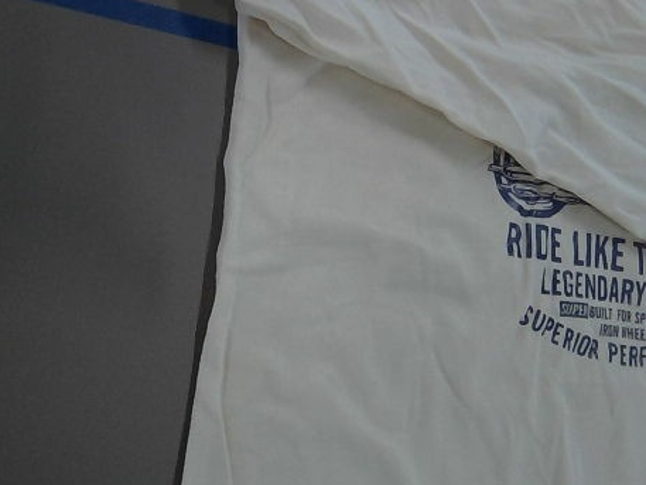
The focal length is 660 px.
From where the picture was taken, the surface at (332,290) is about 27.3 centimetres away.
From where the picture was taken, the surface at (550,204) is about 32.1 centimetres away.
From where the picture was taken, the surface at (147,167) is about 25.2 centimetres away.
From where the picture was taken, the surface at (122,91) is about 25.0 centimetres away.
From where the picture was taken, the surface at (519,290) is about 30.7 centimetres away.
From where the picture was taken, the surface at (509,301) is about 30.4 centimetres away.
